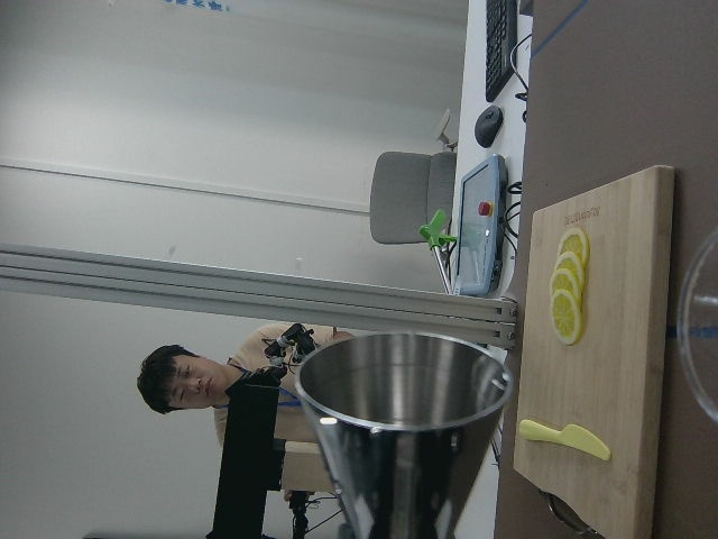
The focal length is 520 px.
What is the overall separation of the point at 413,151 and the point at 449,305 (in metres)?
2.218

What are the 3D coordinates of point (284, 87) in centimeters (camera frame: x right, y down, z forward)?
(-39.9, -98.2, 276.5)

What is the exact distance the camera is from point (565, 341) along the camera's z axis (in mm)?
559

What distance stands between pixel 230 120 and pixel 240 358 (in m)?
1.392

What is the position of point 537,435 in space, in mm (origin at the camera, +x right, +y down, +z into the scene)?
(202, 184, 592)

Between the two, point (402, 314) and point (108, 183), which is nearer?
point (402, 314)

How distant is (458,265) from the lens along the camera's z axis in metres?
1.285

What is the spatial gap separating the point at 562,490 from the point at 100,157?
269.5 centimetres

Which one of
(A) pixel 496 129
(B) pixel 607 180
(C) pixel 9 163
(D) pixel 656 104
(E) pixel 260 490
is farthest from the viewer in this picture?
(C) pixel 9 163

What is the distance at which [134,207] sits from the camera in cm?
261.1

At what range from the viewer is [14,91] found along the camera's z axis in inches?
102.77

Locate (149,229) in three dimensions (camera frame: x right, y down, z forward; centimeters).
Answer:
(-104.8, -21.4, 260.8)

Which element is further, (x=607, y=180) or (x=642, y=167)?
(x=607, y=180)

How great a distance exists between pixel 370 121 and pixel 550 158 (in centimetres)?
222.1

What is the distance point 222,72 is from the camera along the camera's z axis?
2735mm

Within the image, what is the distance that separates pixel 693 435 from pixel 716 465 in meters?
0.029

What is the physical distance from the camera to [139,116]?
8.735 ft

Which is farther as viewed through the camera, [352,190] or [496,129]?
[352,190]

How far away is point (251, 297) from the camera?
2.251ft

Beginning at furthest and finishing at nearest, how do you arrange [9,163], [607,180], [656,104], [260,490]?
[9,163]
[260,490]
[607,180]
[656,104]

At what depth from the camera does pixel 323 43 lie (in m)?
2.809

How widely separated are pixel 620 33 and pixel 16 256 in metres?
0.756

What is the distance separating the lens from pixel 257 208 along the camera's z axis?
2678mm
